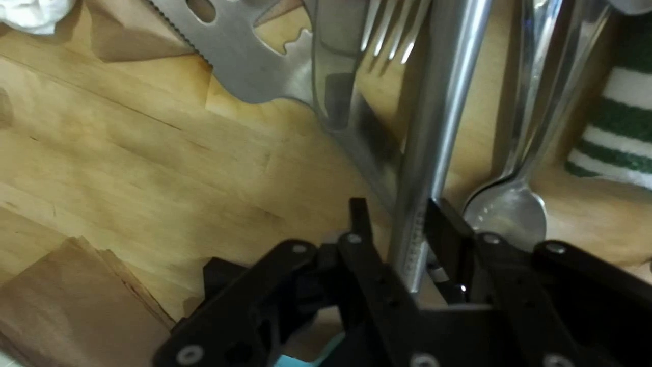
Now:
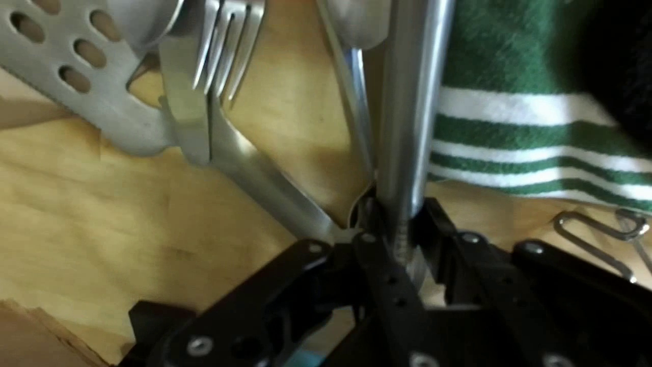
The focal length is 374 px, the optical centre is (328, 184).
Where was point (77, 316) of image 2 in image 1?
[146, 264]
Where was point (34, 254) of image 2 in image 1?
[115, 195]
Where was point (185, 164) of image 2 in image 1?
[296, 123]
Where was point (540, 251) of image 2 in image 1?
on the gripper
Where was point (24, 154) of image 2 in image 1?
[125, 89]
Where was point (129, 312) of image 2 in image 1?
[203, 267]
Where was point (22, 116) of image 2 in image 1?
[134, 47]
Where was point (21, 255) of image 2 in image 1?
[101, 194]
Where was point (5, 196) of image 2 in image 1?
[97, 131]
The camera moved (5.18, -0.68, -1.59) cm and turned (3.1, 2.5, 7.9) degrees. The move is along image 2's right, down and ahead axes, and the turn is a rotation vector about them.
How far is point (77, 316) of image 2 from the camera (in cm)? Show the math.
Same point in image 1: (146, 264)
Lens distortion: small
Corrected for the turn = (146, 264) rotated by (-3.1, -2.5, -7.9) degrees = (137, 314)
Shift in x = 137 − 77 = 60 px
Pixels from centre = 137 − 328 = -191 px
Depth = (focal length × move right − pixels from centre × move ahead) / shift = (374 × 5.18 − (-191) × (-1.59)) / 60 = (1937.32 − 303.69) / 60 = 1633.63 / 60 = 27.2 cm
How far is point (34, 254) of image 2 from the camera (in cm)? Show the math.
Same point in image 1: (115, 195)
Lens distortion: small
Corrected for the turn = (115, 195) rotated by (-3.1, -2.5, -7.9) degrees = (97, 247)
Shift in x = 97 − 34 = 63 px
Pixels from centre = 97 − 328 = -231 px
Depth = (focal length × move right − pixels from centre × move ahead) / shift = (374 × 5.18 − (-231) × (-1.59)) / 63 = (1937.32 − 367.29) / 63 = 1570.03 / 63 = 24.9 cm
